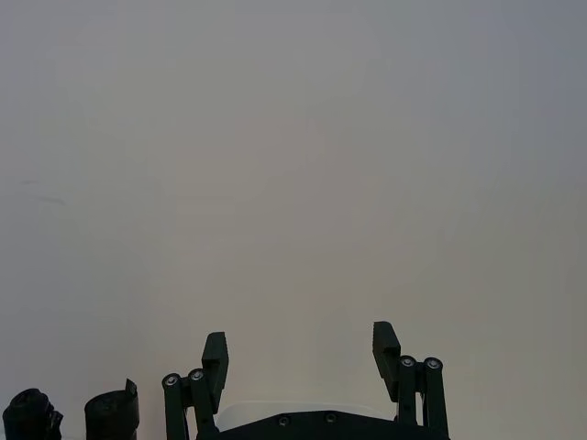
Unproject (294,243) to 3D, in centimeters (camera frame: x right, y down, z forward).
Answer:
(0.4, 2.8, 43.9)

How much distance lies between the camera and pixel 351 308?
0.444m

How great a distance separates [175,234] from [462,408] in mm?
422

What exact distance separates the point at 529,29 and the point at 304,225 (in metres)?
0.318

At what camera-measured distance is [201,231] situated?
1.477 feet

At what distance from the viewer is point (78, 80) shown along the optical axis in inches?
17.33

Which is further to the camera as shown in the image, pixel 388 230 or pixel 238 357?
pixel 238 357

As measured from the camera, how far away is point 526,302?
1.376ft

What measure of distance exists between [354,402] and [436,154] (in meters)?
0.327

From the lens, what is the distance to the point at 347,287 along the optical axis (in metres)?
0.440

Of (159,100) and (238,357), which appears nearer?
(159,100)

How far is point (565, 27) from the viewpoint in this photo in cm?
37.2

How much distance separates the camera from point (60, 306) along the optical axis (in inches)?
19.20

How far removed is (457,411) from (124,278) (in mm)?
459

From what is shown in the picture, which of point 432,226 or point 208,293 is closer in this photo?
point 432,226

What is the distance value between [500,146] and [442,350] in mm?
250

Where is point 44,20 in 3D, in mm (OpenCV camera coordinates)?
(-300, -243, 435)

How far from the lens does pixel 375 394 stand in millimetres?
459

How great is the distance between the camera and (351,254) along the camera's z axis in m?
0.434

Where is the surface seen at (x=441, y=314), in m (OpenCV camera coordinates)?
(0.181, 0.114, 0.433)

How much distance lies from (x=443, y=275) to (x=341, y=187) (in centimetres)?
15.9
